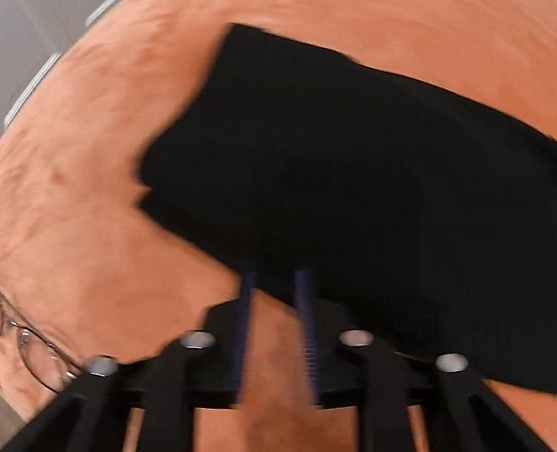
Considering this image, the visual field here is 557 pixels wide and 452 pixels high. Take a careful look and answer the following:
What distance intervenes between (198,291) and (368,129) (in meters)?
0.154

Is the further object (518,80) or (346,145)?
(518,80)

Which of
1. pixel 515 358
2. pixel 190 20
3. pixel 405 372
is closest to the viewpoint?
pixel 405 372

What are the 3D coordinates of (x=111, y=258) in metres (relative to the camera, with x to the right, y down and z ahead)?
(-0.109, 0.023, 0.184)

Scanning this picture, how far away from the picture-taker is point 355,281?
183mm

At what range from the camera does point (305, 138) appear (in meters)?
0.196

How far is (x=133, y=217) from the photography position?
0.193 metres

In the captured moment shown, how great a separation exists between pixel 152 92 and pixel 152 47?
55mm

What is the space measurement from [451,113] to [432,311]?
0.499 ft

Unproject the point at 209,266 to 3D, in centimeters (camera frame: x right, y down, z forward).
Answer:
(-4.2, 2.5, 19.0)

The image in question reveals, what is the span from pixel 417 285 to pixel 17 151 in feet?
1.098

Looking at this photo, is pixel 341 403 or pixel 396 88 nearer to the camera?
pixel 341 403

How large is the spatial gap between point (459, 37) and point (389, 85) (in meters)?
0.175

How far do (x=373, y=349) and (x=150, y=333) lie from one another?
148mm

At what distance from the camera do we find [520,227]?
19.6 centimetres

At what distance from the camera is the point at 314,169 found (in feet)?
0.631

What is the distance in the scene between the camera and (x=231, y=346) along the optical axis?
0.083m

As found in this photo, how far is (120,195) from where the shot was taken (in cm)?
19.5

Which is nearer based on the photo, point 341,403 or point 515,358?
point 341,403

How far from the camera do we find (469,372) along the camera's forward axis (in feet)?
0.207

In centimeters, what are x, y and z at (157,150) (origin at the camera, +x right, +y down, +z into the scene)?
(-7.9, -4.8, 18.9)

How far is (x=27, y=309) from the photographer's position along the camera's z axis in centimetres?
17.0

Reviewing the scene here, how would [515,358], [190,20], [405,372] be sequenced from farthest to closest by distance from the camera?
1. [190,20]
2. [515,358]
3. [405,372]
